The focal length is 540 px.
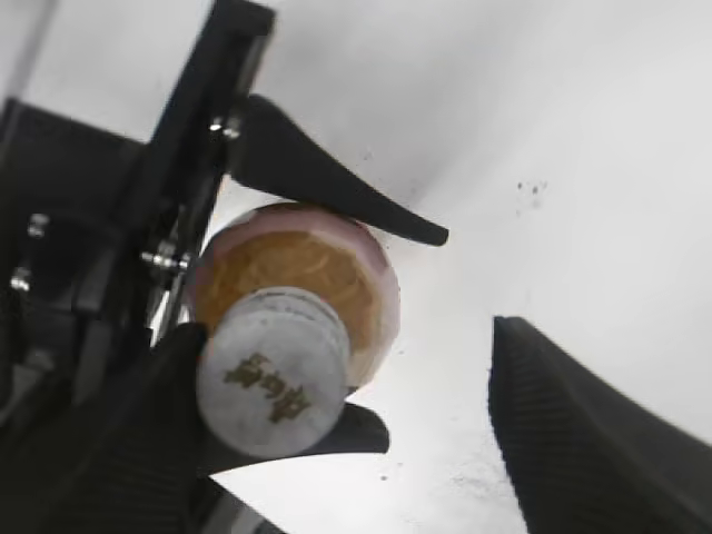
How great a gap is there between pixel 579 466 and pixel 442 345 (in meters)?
0.247

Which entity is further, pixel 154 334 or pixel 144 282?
pixel 154 334

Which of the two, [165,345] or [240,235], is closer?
[165,345]

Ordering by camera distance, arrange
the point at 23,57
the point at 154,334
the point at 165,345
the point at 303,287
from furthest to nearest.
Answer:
the point at 23,57, the point at 154,334, the point at 303,287, the point at 165,345

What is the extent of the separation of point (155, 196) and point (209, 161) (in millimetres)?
21

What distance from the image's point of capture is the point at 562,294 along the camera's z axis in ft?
1.056

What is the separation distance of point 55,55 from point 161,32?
59 mm

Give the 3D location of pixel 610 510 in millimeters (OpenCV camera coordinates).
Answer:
(32, 34, 71)

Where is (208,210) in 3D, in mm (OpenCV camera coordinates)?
(-41, -10, 148)

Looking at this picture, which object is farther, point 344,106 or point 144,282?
point 344,106

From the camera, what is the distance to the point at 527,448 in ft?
0.328

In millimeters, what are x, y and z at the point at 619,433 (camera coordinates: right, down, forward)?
(36, 26, 76)

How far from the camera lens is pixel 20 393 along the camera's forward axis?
0.131 meters

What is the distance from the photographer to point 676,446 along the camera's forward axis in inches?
2.88

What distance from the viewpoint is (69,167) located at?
12.2 centimetres

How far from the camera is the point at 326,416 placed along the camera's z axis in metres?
0.097

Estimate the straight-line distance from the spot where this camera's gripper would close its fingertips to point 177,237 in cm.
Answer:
5.1

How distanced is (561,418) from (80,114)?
0.302 m

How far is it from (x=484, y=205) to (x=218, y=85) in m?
0.204

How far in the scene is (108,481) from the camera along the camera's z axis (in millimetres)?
72

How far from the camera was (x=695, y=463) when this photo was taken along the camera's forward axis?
6.9 cm

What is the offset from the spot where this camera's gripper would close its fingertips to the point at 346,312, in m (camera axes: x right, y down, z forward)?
(-0.002, -0.010, 0.010)

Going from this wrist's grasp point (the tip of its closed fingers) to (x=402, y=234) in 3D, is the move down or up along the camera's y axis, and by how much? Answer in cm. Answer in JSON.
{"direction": "up", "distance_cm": 2.9}

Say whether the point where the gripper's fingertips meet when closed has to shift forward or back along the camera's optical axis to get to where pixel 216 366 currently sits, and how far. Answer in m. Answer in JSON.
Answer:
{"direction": "back", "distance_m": 0.026}

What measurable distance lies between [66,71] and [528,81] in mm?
254

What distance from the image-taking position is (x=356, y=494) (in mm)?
335

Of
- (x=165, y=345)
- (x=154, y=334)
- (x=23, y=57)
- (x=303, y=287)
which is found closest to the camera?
(x=165, y=345)
